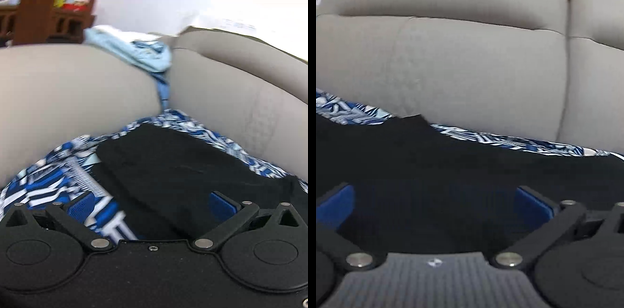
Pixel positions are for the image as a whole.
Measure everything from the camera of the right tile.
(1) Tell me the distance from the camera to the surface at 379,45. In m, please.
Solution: 0.515 m
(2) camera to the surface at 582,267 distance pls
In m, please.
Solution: 0.056 m
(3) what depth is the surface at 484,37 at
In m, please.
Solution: 0.504 m
